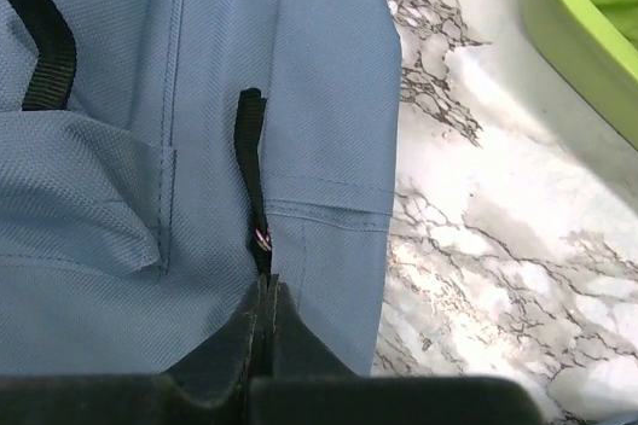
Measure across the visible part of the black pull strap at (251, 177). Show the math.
Physical span ≈ 5.5 cm
Edge pixels: (248, 90), (255, 262)
Span in the image = sqrt((255 - 248)^2 + (262 - 90)^2) = 172 px
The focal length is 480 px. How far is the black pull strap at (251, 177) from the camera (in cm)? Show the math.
Depth = focal length * physical span / span in the image = 480 * 5.5 / 172 = 15.3 cm
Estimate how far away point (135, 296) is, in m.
0.155
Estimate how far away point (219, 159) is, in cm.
15.3
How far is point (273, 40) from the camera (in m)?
0.164
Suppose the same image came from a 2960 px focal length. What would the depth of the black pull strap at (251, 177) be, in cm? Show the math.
Depth = focal length * physical span / span in the image = 2960 * 5.5 / 172 = 94.7 cm
